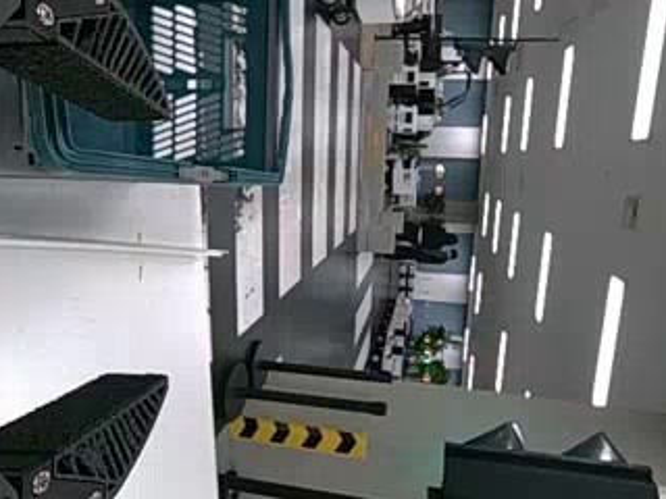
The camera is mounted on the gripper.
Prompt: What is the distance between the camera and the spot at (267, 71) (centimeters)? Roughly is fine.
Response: ~44cm

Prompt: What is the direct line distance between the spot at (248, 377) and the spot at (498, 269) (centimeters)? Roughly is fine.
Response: ~816cm

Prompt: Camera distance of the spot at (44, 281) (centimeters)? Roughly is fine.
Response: ~37cm

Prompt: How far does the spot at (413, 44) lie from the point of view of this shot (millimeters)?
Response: ~8293mm

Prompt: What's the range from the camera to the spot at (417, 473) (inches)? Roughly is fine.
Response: ~94in

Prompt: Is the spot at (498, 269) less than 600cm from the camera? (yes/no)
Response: no

